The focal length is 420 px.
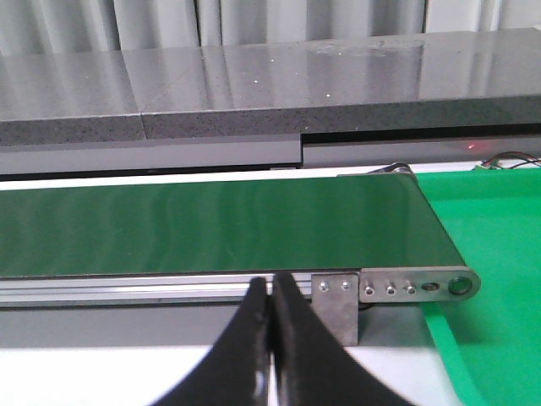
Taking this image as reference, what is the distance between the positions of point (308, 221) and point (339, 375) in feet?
0.937

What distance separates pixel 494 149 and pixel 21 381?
0.612 m

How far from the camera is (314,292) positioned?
0.979 ft

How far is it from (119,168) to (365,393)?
0.622 metres

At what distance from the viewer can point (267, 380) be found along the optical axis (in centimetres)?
6.7

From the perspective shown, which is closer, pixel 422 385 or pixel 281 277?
pixel 281 277

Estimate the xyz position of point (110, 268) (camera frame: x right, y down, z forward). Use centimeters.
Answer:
(-11.7, 5.6, 31.1)

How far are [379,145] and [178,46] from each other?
0.756m

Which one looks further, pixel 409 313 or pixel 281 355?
pixel 409 313

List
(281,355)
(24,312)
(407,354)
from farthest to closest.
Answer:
(24,312) → (407,354) → (281,355)

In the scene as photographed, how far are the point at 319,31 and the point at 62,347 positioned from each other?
40.41 inches

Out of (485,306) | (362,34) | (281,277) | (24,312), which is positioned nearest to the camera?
(281,277)

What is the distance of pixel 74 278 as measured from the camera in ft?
1.004

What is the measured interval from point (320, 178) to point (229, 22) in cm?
83.9

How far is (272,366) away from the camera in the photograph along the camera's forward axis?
3.91 inches

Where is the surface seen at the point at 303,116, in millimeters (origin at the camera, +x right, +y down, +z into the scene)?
(48, -105, 569)

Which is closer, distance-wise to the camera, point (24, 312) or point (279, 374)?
point (279, 374)

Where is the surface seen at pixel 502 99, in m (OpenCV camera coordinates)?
(0.306, -0.122, 0.548)

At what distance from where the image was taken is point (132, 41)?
1.154m

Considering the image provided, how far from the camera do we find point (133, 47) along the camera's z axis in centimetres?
116.8

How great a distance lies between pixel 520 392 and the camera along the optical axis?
275 millimetres

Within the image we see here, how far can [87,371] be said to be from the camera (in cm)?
31.5

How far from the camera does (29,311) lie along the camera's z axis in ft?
1.244
